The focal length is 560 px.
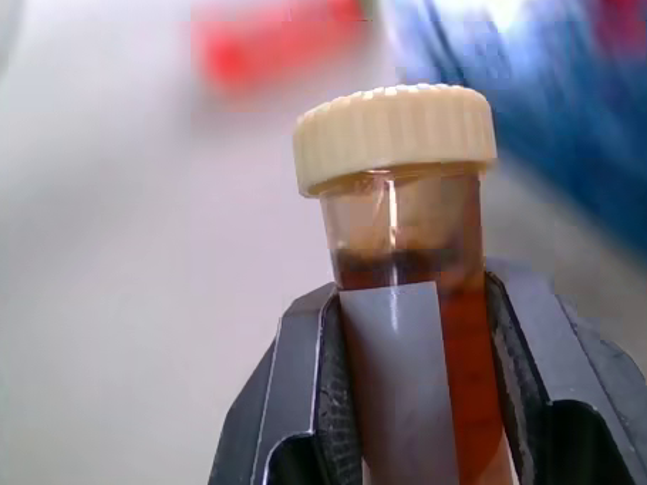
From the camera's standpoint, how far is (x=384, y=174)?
8.1 centimetres

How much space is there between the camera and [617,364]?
0.06 m

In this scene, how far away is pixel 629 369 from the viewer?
62 mm

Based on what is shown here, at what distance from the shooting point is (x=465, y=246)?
82 mm

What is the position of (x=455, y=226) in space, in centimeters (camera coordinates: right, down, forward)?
(2.0, -0.2, 8.2)

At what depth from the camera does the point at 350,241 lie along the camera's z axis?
8.5 centimetres

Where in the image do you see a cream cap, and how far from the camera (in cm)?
[397,132], 7.9 cm

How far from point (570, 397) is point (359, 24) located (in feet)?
0.89

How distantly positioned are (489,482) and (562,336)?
28 mm

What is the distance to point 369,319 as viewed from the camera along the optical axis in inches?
3.27

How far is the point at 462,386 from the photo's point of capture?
8.0 cm

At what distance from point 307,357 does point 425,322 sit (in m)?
0.02

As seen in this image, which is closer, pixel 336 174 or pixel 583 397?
pixel 583 397

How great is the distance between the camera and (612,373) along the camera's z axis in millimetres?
62

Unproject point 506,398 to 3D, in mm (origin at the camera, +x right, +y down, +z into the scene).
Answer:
(26, 22, 76)

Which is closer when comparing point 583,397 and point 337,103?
point 583,397
